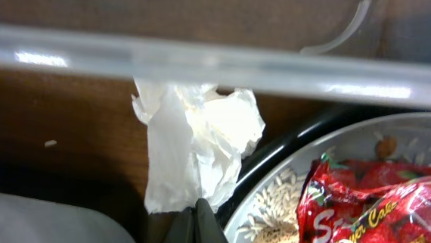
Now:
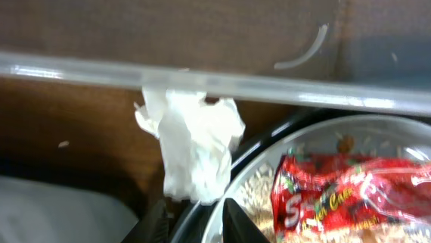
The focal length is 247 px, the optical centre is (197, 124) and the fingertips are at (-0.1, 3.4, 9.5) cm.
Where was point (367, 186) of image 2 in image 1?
[415, 198]
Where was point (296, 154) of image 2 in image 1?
[330, 160]
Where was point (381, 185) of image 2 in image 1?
out of view
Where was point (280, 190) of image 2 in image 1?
[308, 202]
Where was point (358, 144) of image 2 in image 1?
[402, 147]
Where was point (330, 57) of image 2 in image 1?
[371, 40]
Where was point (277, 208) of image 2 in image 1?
[304, 224]
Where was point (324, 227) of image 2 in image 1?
out of view
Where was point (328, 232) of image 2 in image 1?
out of view
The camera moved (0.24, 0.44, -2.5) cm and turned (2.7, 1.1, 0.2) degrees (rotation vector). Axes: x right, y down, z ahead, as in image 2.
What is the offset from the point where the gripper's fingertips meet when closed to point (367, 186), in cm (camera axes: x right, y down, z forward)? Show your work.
Match in image 1: (415, 198)
Lens distortion: small
Corrected for the turn = (415, 198) rotated by (-2.7, -1.1, -0.2) degrees = (410, 209)
Disparity in x = 410 - 367 = 43 px
Pixels from centre = 410 - 197 = 213 px
Depth = (focal length * move right - pixels from centre * move ahead) / disparity = (247 * 0.24 - 213 * (-2.5)) / 43 = (59.28 - (-532.5)) / 43 = 591.78 / 43 = 13.8 cm
Right of the camera: about 9.7 cm
Down from the camera: about 3.5 cm
From the fingertips = (right, down, depth) - fingertips = (9.7, 3.5, 13.8) - (-0.1, 3.4, 9.5) = (9.8, 0.1, 4.3) cm
Between the fingers? no
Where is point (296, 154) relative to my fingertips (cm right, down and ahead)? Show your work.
Match in image 1: (330, 160)
Lens distortion: small
Corrected for the turn = (330, 160) rotated by (-2.7, -1.1, -0.2) degrees = (325, 171)
Disparity in x = 325 - 296 = 29 px
Pixels from centre = 325 - 197 = 128 px
Depth = (focal length * move right - pixels from centre * move ahead) / disparity = (247 * 0.24 - 128 * (-2.5)) / 29 = (59.28 - (-320)) / 29 = 379.28 / 29 = 13.1 cm
Right of the camera = (x - centre x) * depth / focal length = (296 - 197) * 13.1 / 247 = 5.3 cm
Down from the camera = (y - centre y) * depth / focal length = (154 - 124) * 13.1 / 247 = 1.6 cm
From the fingertips = (right, down, depth) - fingertips = (5.3, 1.6, 13.1) - (-0.1, 3.4, 9.5) = (5.4, -1.8, 3.6) cm
Between the fingers? no
